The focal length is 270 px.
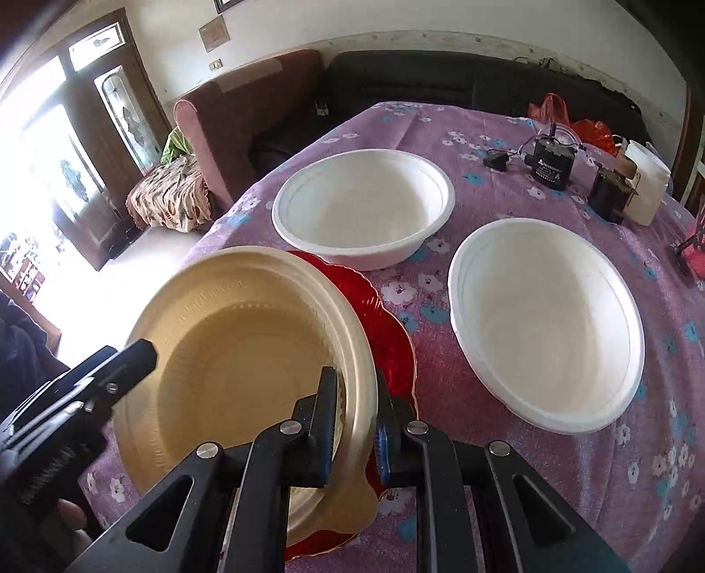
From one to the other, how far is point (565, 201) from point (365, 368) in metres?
0.345

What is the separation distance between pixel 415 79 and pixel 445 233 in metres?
1.311

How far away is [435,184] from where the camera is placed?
0.209m

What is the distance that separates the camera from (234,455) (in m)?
0.066

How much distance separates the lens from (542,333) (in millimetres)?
166

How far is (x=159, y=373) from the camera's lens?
13.5 centimetres

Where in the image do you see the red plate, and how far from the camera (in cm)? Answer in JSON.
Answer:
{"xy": [392, 335], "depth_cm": 14.0}

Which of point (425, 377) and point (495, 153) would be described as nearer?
point (425, 377)

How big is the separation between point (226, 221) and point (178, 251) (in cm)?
170.8

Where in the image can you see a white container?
[648, 185]

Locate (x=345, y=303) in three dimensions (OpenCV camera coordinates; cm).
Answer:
(-0.1, 0.0, 10.9)

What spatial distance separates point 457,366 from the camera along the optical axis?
169mm

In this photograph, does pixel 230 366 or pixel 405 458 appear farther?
pixel 230 366

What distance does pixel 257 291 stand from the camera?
0.145 m

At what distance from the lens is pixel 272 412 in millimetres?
137

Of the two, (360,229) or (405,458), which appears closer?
(405,458)

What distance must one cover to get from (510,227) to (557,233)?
4.4 centimetres

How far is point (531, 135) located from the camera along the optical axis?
346 millimetres

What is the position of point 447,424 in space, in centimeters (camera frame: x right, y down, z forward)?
(6.2, 7.5, 15.0)
